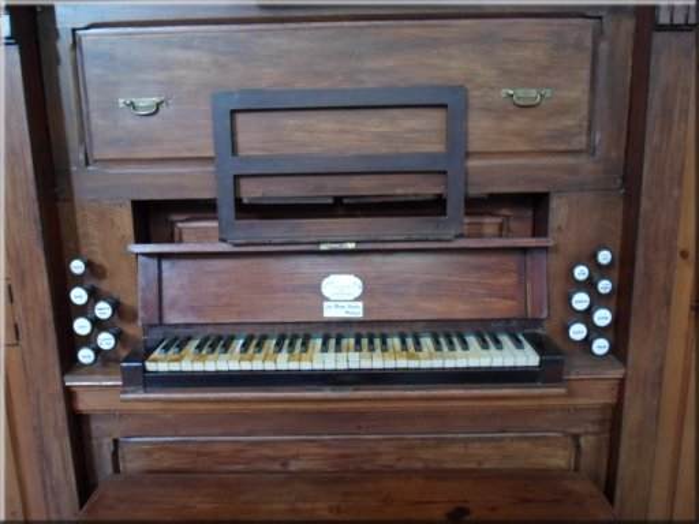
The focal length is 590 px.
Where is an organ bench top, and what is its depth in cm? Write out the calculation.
Pixel: (350, 498)
Edges: (88, 502), (604, 498)
Span in pixels = sqrt((604 - 88)^2 + (502 - 498)^2) = 516 px
Real span ≈ 102.3 cm
Depth = focal length * real span / span in pixels = 590 * 102.3 / 516 = 117.0 cm
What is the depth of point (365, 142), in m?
1.169
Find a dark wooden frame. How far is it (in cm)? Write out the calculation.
Pixel: (340, 163)
Edges: (217, 165), (463, 163)
Span in pixels = sqrt((463 - 217)^2 + (165 - 163)^2) = 246 px
Real span ≈ 47.5 cm
Depth = focal length * real span / span in pixels = 590 * 47.5 / 246 = 113.9 cm
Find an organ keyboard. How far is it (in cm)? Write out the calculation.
Pixel: (351, 359)
Edges: (126, 363), (560, 355)
Span in pixels = sqrt((560 - 126)^2 + (363 - 355)^2) = 434 px
Real span ≈ 83.0 cm
Depth = focal length * real span / span in pixels = 590 * 83.0 / 434 = 112.8 cm
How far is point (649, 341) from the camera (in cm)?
119.5
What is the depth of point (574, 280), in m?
1.233
